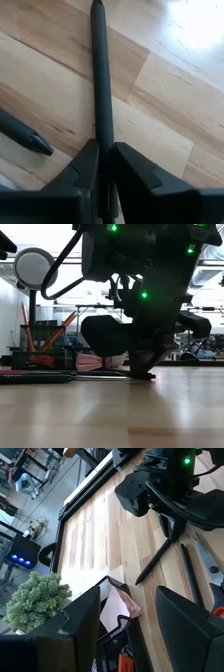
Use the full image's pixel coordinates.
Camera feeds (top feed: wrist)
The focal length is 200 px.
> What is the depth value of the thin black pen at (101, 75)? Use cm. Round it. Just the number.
10
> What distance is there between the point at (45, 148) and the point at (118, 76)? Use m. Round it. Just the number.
0.06
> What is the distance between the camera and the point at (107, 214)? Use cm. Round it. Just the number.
9
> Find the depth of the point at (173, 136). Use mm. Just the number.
113
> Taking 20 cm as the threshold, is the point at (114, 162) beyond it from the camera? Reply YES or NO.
NO
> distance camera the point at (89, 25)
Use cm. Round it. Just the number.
12
